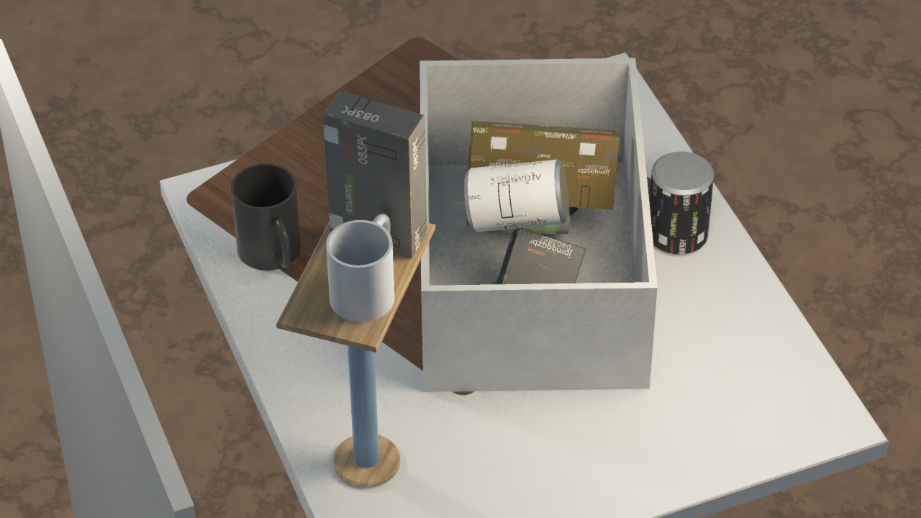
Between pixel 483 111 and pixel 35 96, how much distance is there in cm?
166.0

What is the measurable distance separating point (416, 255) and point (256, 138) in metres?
1.879

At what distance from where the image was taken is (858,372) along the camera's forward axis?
4014mm

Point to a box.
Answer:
(377, 167)

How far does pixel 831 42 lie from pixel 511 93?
169.7 cm

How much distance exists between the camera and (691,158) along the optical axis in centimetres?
294.7

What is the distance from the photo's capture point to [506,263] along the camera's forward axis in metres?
2.850

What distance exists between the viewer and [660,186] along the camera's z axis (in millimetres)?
2919

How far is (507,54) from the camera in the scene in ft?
14.945

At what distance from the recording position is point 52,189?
2678mm

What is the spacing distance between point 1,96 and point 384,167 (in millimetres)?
581

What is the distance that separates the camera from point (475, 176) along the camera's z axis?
2815 millimetres

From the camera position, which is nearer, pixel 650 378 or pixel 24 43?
pixel 650 378

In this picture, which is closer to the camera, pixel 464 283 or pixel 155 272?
pixel 464 283

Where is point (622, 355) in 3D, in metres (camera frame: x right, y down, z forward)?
(0.184, 0.109, 2.799)

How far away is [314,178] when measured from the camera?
3084 mm

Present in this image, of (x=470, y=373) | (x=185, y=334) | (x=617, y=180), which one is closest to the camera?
(x=470, y=373)

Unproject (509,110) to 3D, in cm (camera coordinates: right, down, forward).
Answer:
(6.0, -18.2, 302.9)

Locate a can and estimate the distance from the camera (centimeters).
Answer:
[516, 196], 279.6 centimeters
